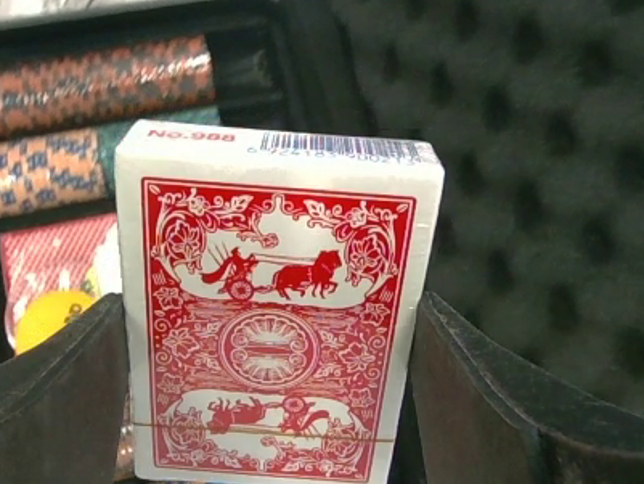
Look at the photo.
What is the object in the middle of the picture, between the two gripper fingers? A box of playing cards
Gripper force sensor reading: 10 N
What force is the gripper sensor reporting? The gripper force sensor is reporting 10 N.
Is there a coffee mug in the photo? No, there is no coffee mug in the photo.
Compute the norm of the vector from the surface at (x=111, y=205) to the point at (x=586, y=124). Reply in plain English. I'd say 9.8 inches.
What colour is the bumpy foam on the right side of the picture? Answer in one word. Black
